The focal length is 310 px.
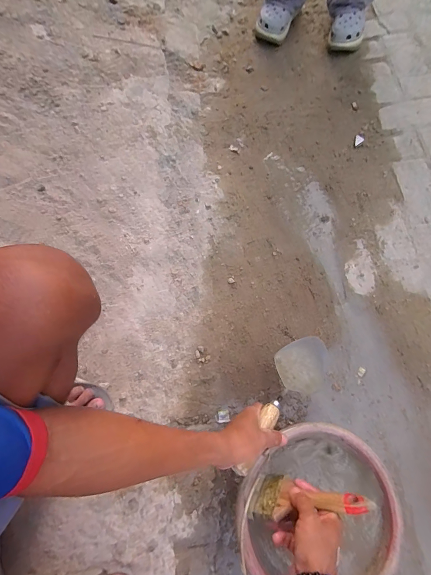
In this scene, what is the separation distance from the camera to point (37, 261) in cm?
25.9

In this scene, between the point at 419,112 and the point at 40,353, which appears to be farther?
the point at 419,112

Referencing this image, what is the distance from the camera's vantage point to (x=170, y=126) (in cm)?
94.3

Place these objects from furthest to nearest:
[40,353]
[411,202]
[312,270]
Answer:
[411,202] > [312,270] > [40,353]

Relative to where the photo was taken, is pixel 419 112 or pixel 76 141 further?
pixel 419 112

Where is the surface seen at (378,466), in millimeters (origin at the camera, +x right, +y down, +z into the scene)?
(264, 290, 490)

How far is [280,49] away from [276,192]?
27.10 inches

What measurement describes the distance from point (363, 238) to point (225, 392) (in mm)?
553

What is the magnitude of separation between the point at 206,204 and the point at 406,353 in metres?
0.62

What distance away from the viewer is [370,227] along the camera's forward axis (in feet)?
2.83

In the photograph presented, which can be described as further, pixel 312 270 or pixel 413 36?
pixel 413 36

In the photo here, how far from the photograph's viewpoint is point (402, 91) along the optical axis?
1.09m

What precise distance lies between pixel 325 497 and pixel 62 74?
3.900 feet

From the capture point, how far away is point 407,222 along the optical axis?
85.9cm

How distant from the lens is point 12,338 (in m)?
0.24

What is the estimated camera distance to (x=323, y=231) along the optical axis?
0.86 metres

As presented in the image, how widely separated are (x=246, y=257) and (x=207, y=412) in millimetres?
391

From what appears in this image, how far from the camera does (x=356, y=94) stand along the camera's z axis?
1.10 meters

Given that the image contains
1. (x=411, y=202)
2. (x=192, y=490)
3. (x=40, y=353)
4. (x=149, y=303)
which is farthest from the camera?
(x=411, y=202)

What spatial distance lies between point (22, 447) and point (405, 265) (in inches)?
34.50

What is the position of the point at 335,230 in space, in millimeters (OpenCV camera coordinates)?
(332, -155, 865)

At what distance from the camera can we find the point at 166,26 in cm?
114.9

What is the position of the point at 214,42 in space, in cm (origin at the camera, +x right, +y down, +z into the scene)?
(-0.3, -92.2, 123.2)
